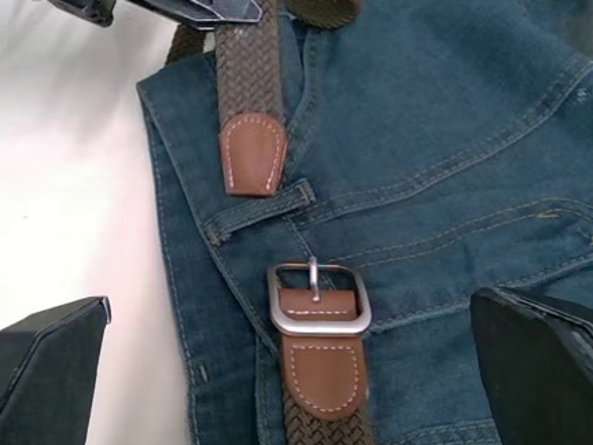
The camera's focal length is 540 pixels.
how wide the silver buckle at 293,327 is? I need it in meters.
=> It measures about 0.039 meters.
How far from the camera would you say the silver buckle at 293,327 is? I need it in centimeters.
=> About 20.7 centimeters.
